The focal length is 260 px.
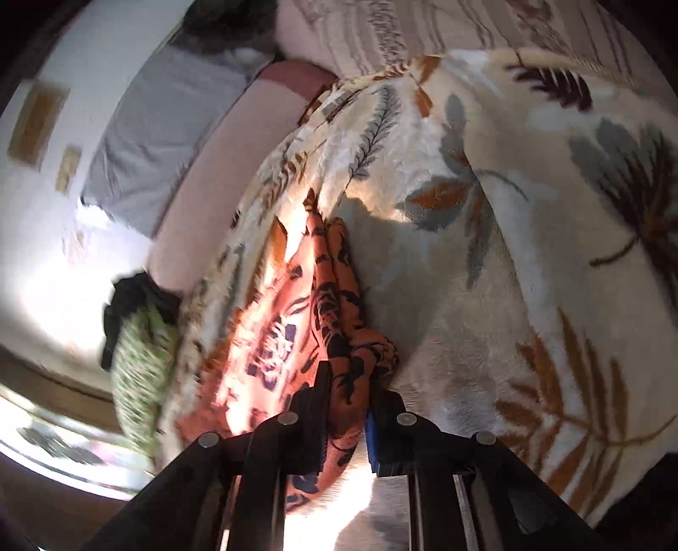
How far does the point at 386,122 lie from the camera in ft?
0.944

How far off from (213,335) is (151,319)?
0.362 m

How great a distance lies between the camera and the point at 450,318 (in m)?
0.151

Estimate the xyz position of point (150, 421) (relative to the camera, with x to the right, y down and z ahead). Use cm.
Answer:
(-60.7, 38.5, 58.3)

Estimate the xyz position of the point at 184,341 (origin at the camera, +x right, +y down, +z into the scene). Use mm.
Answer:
(-451, 120, 630)

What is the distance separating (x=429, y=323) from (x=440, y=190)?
0.361 ft

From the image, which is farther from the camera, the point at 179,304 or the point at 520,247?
the point at 179,304

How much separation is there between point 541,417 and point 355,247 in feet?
0.667

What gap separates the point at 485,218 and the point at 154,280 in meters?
0.782

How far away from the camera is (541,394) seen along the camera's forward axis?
0.318 ft

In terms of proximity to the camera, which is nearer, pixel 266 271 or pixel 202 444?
pixel 202 444

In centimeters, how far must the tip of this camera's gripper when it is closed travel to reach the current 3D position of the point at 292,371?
9.3

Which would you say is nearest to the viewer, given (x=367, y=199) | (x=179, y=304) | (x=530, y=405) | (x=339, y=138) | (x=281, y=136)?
(x=530, y=405)

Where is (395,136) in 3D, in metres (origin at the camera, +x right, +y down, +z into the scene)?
(0.061, -0.193, 0.262)

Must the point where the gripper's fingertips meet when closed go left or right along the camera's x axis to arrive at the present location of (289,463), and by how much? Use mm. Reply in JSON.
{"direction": "left", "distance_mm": 18}

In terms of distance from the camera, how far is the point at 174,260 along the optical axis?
581 mm

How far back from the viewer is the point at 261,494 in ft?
0.158

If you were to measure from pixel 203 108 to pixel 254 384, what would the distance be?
0.701 meters

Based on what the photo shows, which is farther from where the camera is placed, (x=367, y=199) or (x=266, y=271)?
(x=266, y=271)

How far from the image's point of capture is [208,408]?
1.072 feet

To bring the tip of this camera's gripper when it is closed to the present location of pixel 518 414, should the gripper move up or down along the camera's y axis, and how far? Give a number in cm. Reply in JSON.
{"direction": "down", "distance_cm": 2.3}

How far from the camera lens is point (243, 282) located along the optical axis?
1.409 ft

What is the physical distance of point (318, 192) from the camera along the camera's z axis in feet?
1.089

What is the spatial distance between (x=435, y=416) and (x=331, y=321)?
85 millimetres

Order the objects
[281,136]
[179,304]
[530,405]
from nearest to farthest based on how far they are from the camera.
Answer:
1. [530,405]
2. [281,136]
3. [179,304]

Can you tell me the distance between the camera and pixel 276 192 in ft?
1.510

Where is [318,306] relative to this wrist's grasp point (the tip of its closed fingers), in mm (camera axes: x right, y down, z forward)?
(-17, -32, 38)
